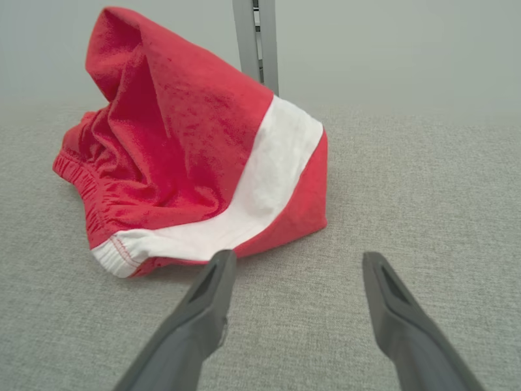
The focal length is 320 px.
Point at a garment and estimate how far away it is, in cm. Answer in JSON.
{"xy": [192, 162], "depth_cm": 18.7}
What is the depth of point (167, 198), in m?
0.197
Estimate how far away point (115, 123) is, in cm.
19.2
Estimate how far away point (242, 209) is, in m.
0.189
